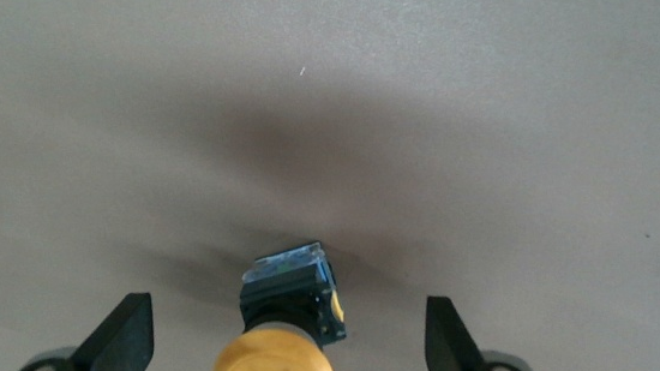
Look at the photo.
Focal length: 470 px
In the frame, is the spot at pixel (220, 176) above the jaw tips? Yes.
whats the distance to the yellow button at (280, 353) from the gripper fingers 0.027m.
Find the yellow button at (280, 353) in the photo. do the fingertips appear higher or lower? Higher.
